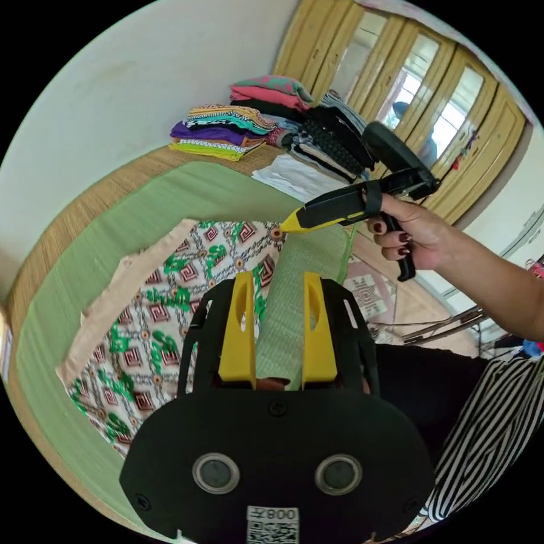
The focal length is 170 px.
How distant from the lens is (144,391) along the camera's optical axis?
0.190 metres

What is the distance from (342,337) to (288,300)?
29.4 centimetres

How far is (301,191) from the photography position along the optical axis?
0.606m

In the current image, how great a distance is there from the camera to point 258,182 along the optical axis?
0.601 metres

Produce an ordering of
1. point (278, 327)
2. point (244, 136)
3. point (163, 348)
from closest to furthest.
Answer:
1. point (163, 348)
2. point (278, 327)
3. point (244, 136)

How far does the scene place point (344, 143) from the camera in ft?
2.102

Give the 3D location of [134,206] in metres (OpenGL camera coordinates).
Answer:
(-0.450, 0.218, -0.427)

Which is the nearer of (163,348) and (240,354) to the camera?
(240,354)

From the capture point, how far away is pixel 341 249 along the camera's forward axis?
48.1 centimetres

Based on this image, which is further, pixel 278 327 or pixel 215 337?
pixel 278 327

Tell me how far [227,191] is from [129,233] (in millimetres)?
339

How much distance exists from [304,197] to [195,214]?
384mm

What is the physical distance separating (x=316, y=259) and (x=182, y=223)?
14.82 inches

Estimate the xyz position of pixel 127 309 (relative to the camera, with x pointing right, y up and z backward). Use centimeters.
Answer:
(-27.3, -6.7, -24.9)

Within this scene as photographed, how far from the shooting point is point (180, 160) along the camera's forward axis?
60.4 cm

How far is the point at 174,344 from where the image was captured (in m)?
0.247

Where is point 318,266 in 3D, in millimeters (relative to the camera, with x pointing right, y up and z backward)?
(120, 14, -428)

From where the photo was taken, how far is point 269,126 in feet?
2.252

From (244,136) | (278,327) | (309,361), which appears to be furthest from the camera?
(244,136)

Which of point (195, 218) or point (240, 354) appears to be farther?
point (195, 218)

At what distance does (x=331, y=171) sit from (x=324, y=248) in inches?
23.17

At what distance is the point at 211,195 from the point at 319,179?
474 mm

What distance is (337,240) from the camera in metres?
0.500
